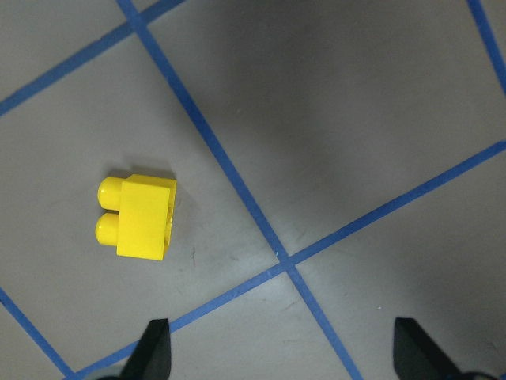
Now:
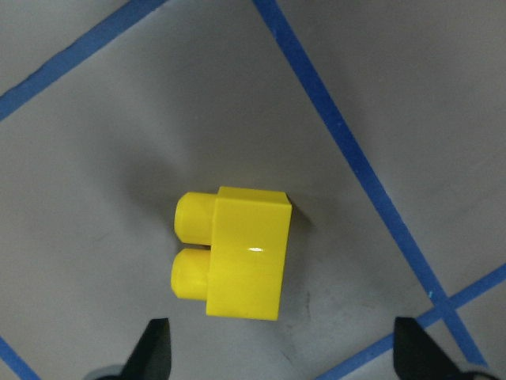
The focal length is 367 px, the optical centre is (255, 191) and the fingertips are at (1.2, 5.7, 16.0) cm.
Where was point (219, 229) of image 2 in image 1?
[124, 201]
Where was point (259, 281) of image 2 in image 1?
[150, 235]
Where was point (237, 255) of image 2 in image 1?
[135, 217]
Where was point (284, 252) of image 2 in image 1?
[166, 217]
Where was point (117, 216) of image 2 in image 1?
[63, 190]
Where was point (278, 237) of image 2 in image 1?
[162, 207]
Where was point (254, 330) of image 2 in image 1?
[156, 271]
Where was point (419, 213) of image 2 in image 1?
[267, 198]
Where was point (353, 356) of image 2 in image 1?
[225, 293]
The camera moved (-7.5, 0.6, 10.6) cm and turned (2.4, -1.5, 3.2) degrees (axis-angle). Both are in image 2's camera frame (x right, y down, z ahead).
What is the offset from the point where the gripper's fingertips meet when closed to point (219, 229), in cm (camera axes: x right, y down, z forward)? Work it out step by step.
Same point in image 1: (124, 201)
Lens distortion: small
With the camera's turn undone = (124, 201) rotated by (-2.4, 1.5, -3.2) degrees = (136, 223)
Disparity in x = 136 − 219 = -83 px
Pixels from centre = 136 − 255 = -119 px
Depth = (focal length × move right − pixels from centre × move ahead) ÷ disparity = (367 × (-7.5) − (-119) × 10.6) ÷ (-83) = (-2752.5 − (-1261.4)) ÷ (-83) = -1491.1 ÷ (-83) = 18.0 cm
Right of the camera = (x − centre x) × depth ÷ focal length = (219 − 255) × 18.0 ÷ 367 = -1.8 cm
Down from the camera = (y − centre y) × depth ÷ focal length = (229 − 191) × 18.0 ÷ 367 = 1.9 cm
From the fingertips = (right, down, depth) − fingertips = (-1.8, 1.9, 18.0) − (1.2, 5.7, 16.0) = (-3.0, -3.8, 2.0) cm
Between the fingers? no
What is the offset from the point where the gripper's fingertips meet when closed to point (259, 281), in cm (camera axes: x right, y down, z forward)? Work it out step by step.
Same point in image 1: (150, 235)
Lens distortion: small
With the camera's turn undone = (150, 235) rotated by (-2.4, 1.5, -3.2) degrees = (163, 256)
Disparity in x = 163 − 259 = -96 px
Pixels from centre = 163 − 255 = -92 px
Depth = (focal length × move right − pixels from centre × move ahead) ÷ disparity = (367 × (-7.5) − (-92) × 10.6) ÷ (-96) = (-2752.5 − (-975.2)) ÷ (-96) = -1777.3 ÷ (-96) = 18.5 cm
Right of the camera = (x − centre x) × depth ÷ focal length = (259 − 255) × 18.5 ÷ 367 = 0.2 cm
Down from the camera = (y − centre y) × depth ÷ focal length = (281 − 191) × 18.5 ÷ 367 = 4.5 cm
From the fingertips = (right, down, depth) − fingertips = (0.2, 4.5, 18.5) − (1.2, 5.7, 16.0) = (-1.0, -1.2, 2.5) cm
Between the fingers? no
